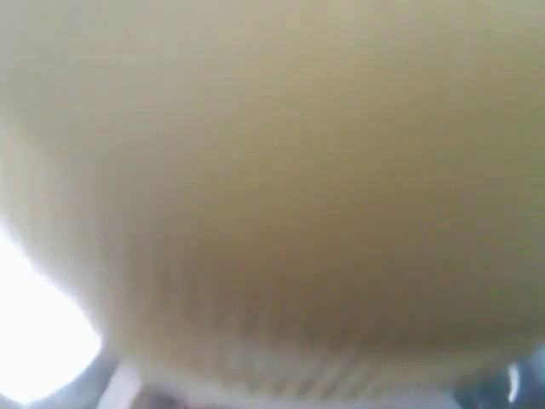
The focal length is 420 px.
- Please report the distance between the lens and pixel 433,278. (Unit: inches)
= 4.2
